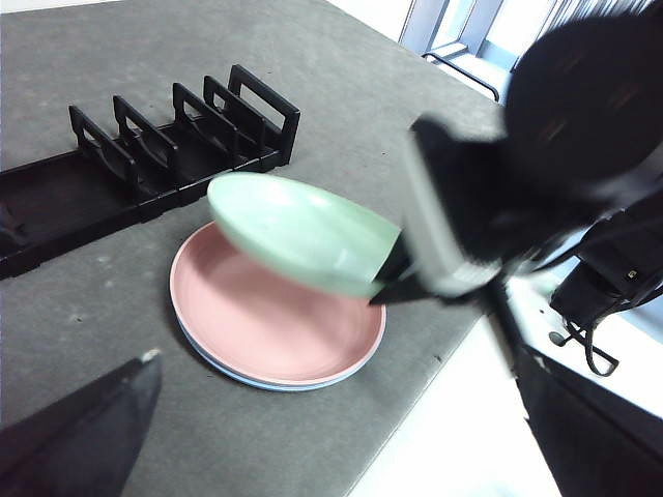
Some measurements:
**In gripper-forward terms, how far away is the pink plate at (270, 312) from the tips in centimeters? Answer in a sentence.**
The approach-axis offset between the TCP and the pink plate at (270, 312) is 29.5 cm.

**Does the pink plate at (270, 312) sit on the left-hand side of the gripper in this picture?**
Yes

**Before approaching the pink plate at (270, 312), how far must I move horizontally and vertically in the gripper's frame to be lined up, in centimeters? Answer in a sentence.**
Move the gripper 6.7 cm to the left and 14.3 cm down.

